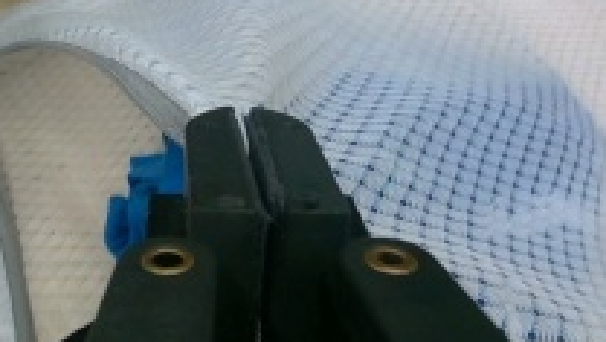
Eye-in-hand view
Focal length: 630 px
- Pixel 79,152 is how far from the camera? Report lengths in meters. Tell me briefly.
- Close to 0.257 m.
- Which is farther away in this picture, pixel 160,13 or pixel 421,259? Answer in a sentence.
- My answer is pixel 160,13.
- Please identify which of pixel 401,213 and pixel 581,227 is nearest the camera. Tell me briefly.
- Going with pixel 401,213.
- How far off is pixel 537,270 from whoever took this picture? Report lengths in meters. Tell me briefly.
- Close to 0.235 m.
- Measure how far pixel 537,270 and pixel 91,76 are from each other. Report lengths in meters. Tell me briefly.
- Looks like 0.197 m.
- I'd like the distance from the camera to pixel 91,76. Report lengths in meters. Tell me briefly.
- Roughly 0.279 m.
